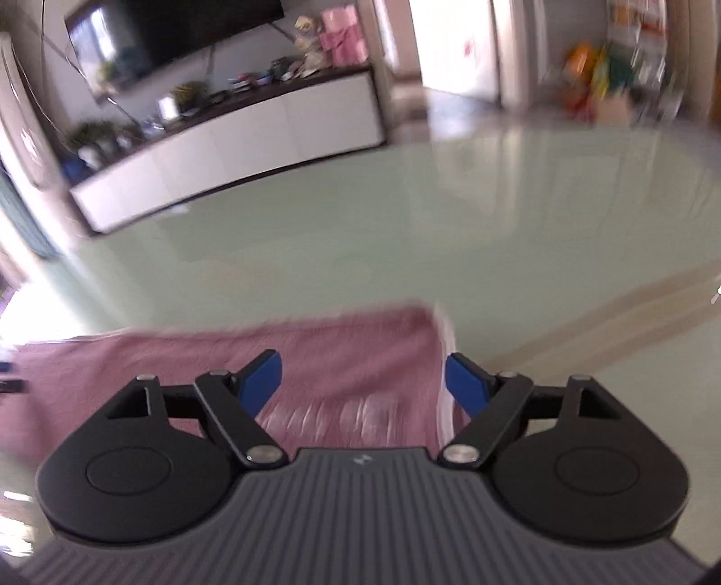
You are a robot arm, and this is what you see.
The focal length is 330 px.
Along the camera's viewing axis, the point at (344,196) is 0.333 m out.
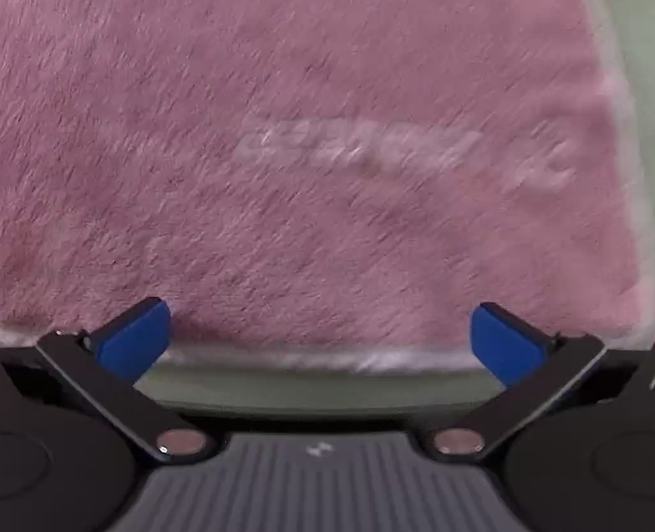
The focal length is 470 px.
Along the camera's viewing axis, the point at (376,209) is 0.151 m out.
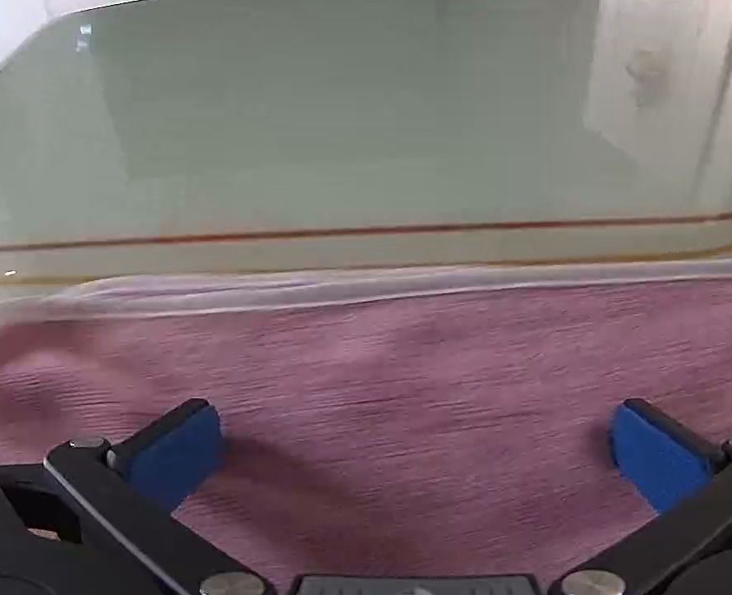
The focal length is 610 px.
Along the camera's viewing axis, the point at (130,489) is 0.084 m out.
